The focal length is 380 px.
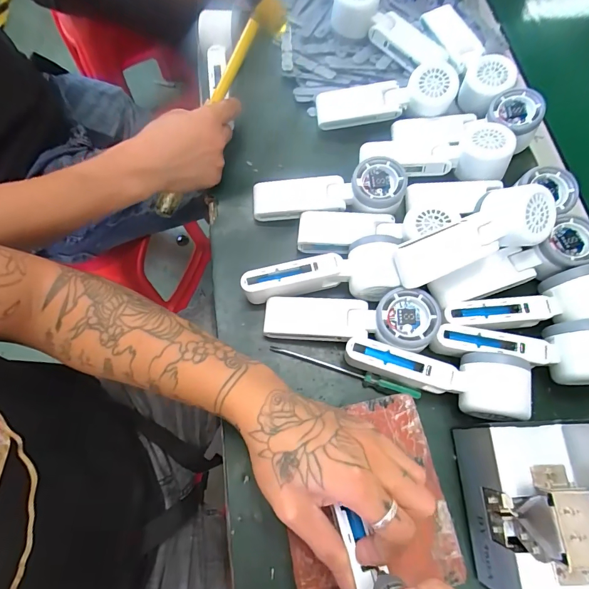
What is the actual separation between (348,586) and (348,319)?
0.691 feet

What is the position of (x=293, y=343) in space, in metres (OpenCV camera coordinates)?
(-0.001, 0.051, 0.396)

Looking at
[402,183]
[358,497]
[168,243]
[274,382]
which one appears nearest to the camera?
[358,497]

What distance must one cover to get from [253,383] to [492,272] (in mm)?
276

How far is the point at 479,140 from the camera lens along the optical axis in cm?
42.4

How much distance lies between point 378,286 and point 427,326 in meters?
0.058

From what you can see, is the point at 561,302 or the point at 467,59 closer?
the point at 561,302

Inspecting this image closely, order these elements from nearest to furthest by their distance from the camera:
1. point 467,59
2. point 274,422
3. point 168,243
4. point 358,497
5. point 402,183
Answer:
point 358,497 < point 274,422 < point 402,183 < point 467,59 < point 168,243

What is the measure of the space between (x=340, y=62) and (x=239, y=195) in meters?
0.252

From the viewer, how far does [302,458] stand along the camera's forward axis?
255 mm

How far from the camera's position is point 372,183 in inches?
16.06

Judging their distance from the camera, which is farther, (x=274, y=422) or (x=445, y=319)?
(x=445, y=319)

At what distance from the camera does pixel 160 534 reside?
1.442ft

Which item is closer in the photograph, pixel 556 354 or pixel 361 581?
pixel 361 581

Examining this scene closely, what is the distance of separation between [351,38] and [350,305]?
0.403 m

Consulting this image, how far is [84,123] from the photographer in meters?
0.641

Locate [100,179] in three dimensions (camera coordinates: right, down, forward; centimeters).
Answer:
(-20.0, -11.8, 39.1)

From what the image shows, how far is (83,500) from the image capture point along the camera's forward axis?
353 millimetres

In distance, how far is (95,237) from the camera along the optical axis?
62.4cm

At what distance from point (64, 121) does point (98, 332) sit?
1.575 ft

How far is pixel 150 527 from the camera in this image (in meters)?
0.432

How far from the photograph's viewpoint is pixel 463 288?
39.7 cm

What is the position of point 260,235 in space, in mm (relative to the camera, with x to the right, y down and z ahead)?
(-40, -68, 442)
